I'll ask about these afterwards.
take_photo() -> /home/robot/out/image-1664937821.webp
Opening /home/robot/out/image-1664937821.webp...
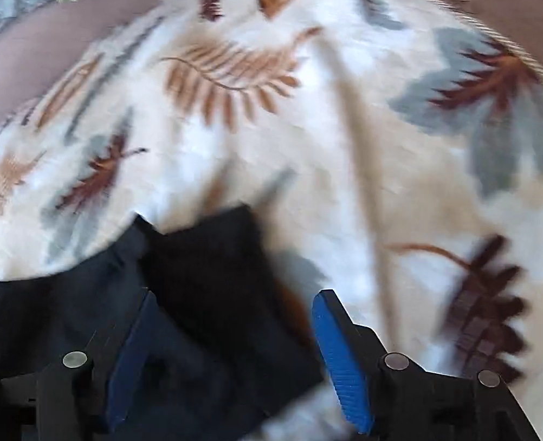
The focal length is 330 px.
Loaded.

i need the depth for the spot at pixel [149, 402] roughly 15.6 cm
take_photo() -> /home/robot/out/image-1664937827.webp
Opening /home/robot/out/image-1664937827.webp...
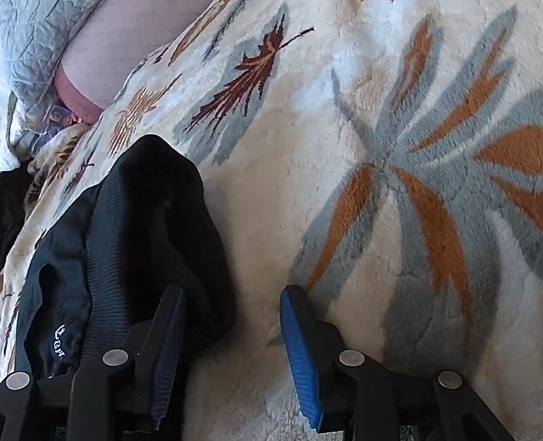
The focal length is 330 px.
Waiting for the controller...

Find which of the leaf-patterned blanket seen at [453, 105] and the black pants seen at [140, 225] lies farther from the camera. the black pants
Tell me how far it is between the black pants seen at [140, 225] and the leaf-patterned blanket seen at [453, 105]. roughly 13.5 cm
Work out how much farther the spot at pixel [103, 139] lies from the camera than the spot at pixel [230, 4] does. roughly 8.9 cm
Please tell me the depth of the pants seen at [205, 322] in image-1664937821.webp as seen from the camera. roughly 16.3 cm
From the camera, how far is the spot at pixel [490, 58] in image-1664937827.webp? roughly 9.7 cm
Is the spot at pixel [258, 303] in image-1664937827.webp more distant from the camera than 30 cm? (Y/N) N
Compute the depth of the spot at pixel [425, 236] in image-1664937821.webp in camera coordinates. roughly 15.5 cm
